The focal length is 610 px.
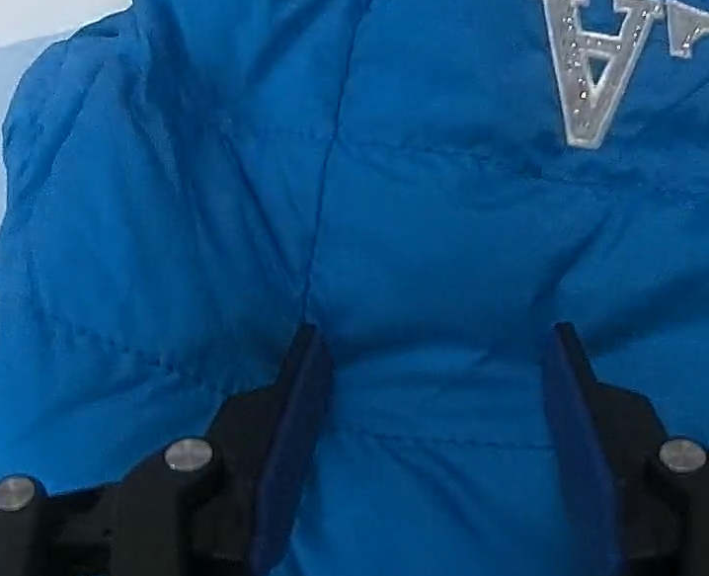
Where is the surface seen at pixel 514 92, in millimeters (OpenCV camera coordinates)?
(37, -45, 133)

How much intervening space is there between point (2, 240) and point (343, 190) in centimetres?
8.1

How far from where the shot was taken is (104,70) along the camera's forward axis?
132mm

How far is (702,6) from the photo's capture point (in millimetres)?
140

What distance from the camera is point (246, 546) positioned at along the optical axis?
7.1 centimetres

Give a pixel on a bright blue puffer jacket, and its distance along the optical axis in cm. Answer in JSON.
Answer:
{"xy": [531, 239], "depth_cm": 12.7}

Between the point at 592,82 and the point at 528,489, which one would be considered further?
the point at 592,82

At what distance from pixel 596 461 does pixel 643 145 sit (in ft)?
0.283

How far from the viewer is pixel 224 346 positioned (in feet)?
0.389

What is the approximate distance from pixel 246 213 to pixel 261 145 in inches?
0.68

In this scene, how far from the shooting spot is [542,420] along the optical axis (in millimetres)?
119

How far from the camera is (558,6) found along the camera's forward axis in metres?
0.139

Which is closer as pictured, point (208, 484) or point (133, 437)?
point (208, 484)

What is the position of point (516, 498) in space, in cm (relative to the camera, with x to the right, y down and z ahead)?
(3.1, 4.2, 11.2)

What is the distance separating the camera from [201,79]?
13.9 centimetres

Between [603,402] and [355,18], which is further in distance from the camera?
[355,18]

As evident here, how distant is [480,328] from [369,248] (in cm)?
2.9

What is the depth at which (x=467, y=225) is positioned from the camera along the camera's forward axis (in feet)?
0.421
